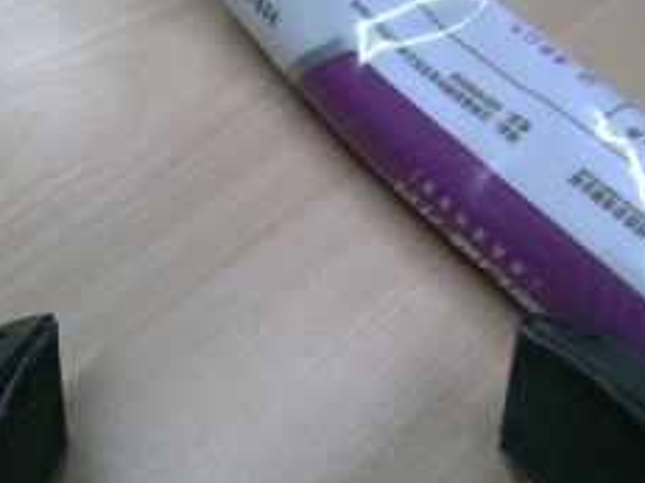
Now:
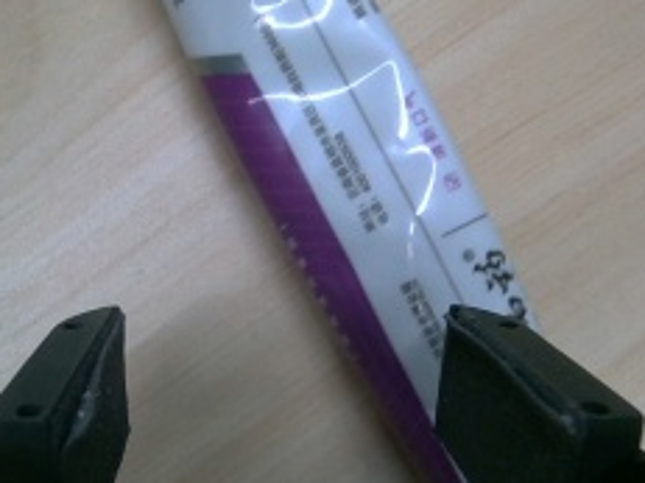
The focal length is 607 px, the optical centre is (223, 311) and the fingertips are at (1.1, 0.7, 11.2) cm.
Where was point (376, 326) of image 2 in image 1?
[558, 233]
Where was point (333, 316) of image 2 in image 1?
[496, 246]
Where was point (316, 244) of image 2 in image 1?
[456, 174]
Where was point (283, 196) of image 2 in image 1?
[408, 143]
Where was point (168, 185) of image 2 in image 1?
[278, 185]
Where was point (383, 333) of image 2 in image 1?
[567, 236]
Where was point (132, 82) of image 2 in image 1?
[237, 108]
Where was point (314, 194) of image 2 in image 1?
[442, 128]
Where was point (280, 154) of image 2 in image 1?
[396, 107]
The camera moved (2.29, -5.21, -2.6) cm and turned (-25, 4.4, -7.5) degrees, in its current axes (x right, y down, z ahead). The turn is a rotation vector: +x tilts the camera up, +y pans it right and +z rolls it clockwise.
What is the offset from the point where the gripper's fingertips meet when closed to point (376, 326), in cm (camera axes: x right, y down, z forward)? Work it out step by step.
In image 1: (558, 233)
Lens distortion: small
Corrected for the turn = (558, 233) rotated by (25, -4.4, 7.5) degrees = (570, -11)
Shift in y = -11 − 326 = -337 px
Pixels from centre = -11 − 311 = -322 px
Depth = (focal length × move down − pixels from centre × move ahead) ÷ shift = (607 × (-5.21) − (-322) × (-2.6)) ÷ (-337) = (-3162.47 − 837.2) ÷ (-337) = -3999.67 ÷ (-337) = 11.9 cm
Right of the camera = (x − centre x) × depth ÷ focal length = (376 − 223) × 11.9 ÷ 607 = 3.0 cm
Down from the camera = (y − centre y) × depth ÷ focal length = (326 − 311) × 11.9 ÷ 607 = 0.3 cm
Offset = (right, down, depth) − fingertips = (3.0, 0.3, 11.9) − (1.1, 0.7, 11.2) = (1.9, -0.4, 0.7) cm
Between the fingers? maybe
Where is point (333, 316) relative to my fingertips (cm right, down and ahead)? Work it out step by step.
In image 1: (496, 246)
Lens distortion: small
Corrected for the turn = (496, 246) rotated by (25, -4.4, 7.5) degrees = (501, -6)
Shift in y = -6 − 316 = -322 px
Pixels from centre = -6 − 311 = -317 px
Depth = (focal length × move down − pixels from centre × move ahead) ÷ shift = (607 × (-5.21) − (-317) × (-2.6)) ÷ (-322) = (-3162.47 − 824.2) ÷ (-322) = -3986.67 ÷ (-322) = 12.4 cm
Right of the camera = (x − centre x) × depth ÷ focal length = (333 − 223) × 12.4 ÷ 607 = 2.2 cm
Down from the camera = (y − centre y) × depth ÷ focal length = (316 − 311) × 12.4 ÷ 607 = 0.1 cm
Offset = (right, down, depth) − fingertips = (2.2, 0.1, 12.4) − (1.1, 0.7, 11.2) = (1.1, -0.6, 1.2) cm
Between the fingers? maybe
